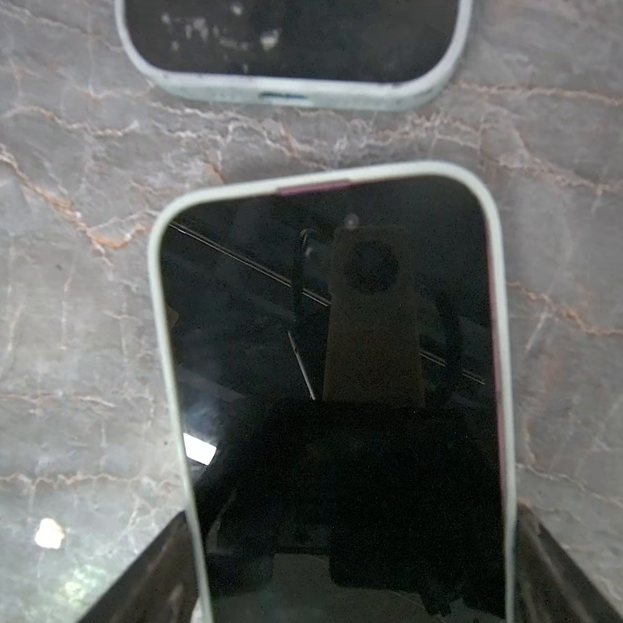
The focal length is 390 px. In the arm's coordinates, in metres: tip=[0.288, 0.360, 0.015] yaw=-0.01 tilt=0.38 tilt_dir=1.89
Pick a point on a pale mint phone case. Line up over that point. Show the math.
Pale mint phone case: at (502, 317)
Spot straight below the gripper: (346, 534)
Error right in the picture ≈ 0.035 m
Error up in the picture ≈ 0.050 m
Picture right, in the arm's axes = (cos(yaw), sin(yaw)) = (cos(-0.01), sin(-0.01)) = (1.000, -0.010)
Picture up, in the arm's axes = (-sin(yaw), cos(yaw)) = (0.010, 1.000)
Move = error right × picture right + error up × picture up = 0.035 × (1.000, -0.010) + 0.050 × (0.010, 1.000) = (0.036, 0.050) m
New position = tip + move = (0.288, 0.360) + (0.036, 0.050) = (0.324, 0.410) m
Length of the move = √(0.036² + 0.050²) = 0.062 m
Lined up before the move (within 0.02 m)? 0.062 ≥ 0.02, so no
